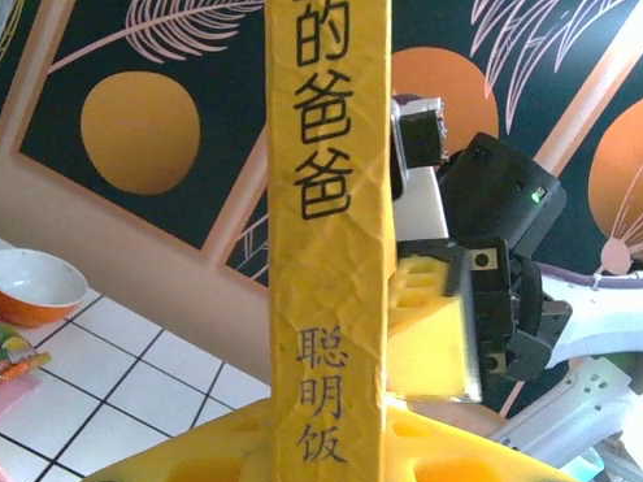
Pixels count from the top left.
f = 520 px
The scene depth at the point at (209, 82) is 28.4 in.
The z-distance from the camera to the point at (43, 77) is 28.6 in.
Looking through the camera, the point at (20, 86) is about 28.8 in away.
In this image, the depth of the point at (251, 68) is roughly 28.2 in.
Judging by eye, the point at (82, 402) is 21.4 in from the camera.
Measured in 3D, the distance from the point at (20, 86) to the point at (251, 68) is 13.4 in.
The vector from the point at (209, 82) to the point at (448, 383) has a length of 25.6 in.
